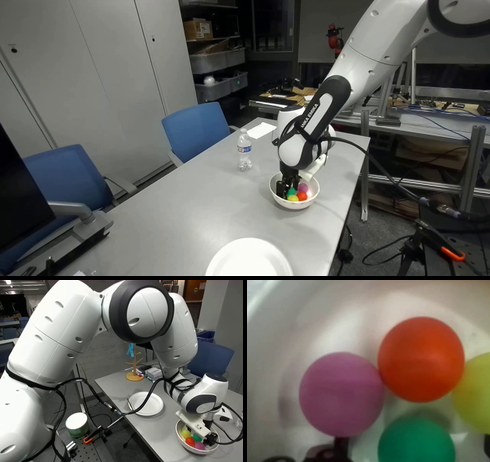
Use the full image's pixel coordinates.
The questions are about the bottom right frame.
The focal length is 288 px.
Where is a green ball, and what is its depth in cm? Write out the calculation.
Position in the image: (417, 454)
Opposite edges: (378, 461), (453, 443)
Size in pixels = sqrt((453 - 378)^2 + (461 - 443)^2) = 77 px
Real size: about 3.9 cm
Depth = focal length * real size / size in pixels = 288 * 3.9 / 77 = 14.6 cm
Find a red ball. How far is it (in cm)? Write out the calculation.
Position in the image: (421, 359)
Opposite edges: (390, 390), (452, 328)
Size in pixels = sqrt((452 - 390)^2 + (390 - 328)^2) = 88 px
Real size: about 3.8 cm
Depth = focal length * real size / size in pixels = 288 * 3.8 / 88 = 12.4 cm
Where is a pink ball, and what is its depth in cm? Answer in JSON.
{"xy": [341, 395], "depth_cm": 12.9}
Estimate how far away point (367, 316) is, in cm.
14.6
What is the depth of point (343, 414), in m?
0.132
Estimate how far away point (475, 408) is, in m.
0.131
